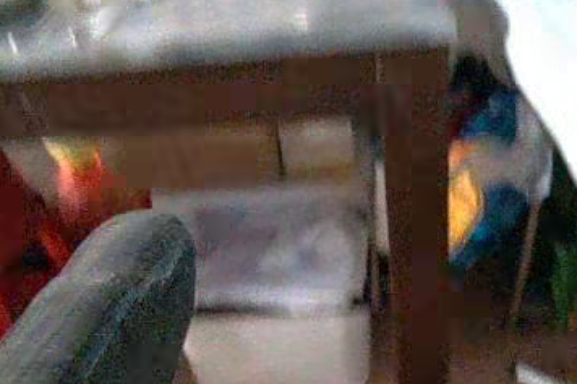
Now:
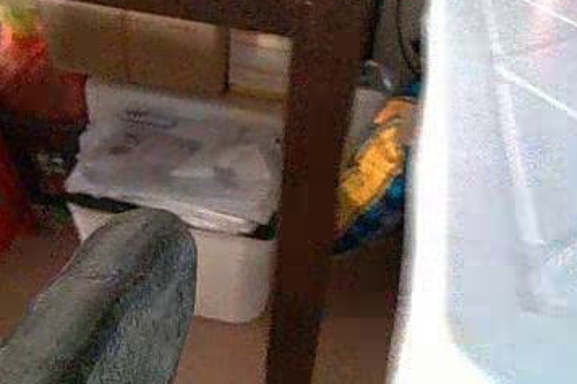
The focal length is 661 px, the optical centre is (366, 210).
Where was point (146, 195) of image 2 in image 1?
[239, 289]
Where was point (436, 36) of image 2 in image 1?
[569, 99]
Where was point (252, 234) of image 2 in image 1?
[348, 305]
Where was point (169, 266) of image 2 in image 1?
on the gripper
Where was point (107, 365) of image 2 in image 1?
on the gripper
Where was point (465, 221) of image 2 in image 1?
out of view
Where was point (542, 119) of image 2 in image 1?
out of view
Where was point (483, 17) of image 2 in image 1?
out of view
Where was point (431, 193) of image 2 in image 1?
out of view
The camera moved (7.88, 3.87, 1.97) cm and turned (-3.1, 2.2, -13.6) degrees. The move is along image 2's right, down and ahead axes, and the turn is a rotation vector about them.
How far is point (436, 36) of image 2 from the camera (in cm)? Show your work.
Same point in image 1: (569, 99)
Lens distortion: small
With the camera's turn undone = (569, 99) rotated by (3.1, -2.2, 13.6) degrees = (568, 112)
Parallax in x = 568 - 436 = 132 px
Pixels from centre = 568 - 366 = 202 px
Depth = (focal length · move right - pixels from centre · move ahead) / parallax = (661 · 7.88 - 202 · 1.97) / 132 = (5208.68 - 397.94) / 132 = 4810.74 / 132 = 36.4 cm
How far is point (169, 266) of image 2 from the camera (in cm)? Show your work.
Same point in image 1: it moves with the camera, so can't triangulate
Depth by eye ≈ 8.9 cm
